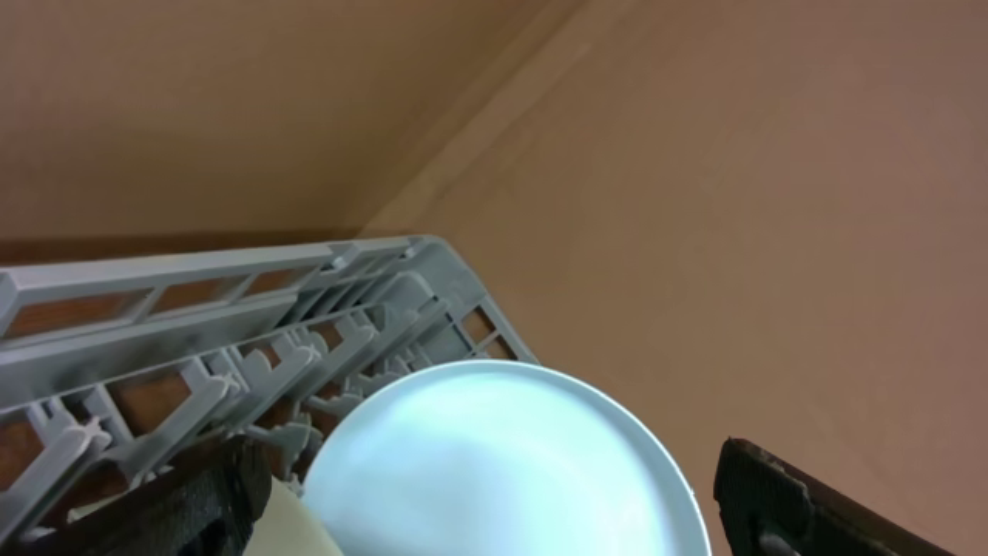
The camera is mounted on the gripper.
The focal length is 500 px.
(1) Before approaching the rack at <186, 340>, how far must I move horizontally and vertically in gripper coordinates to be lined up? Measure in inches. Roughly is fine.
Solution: left by 6 inches; down by 3 inches
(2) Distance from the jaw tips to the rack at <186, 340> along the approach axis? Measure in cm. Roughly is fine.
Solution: 15 centimetres
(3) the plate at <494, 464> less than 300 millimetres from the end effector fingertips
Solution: yep
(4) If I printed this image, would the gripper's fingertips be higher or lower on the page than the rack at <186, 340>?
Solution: lower
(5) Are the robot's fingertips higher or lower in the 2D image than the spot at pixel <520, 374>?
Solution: lower
